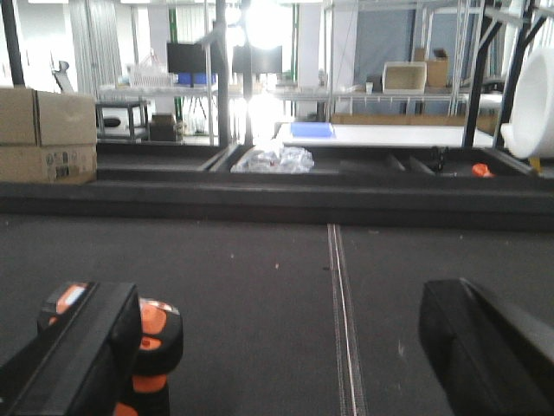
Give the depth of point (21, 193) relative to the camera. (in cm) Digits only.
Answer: 100.1
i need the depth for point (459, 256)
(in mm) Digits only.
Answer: 811
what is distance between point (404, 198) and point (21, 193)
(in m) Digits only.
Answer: 0.866
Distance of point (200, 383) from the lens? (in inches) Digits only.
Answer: 19.6
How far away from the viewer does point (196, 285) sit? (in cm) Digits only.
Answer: 70.6
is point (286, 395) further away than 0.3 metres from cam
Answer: Yes
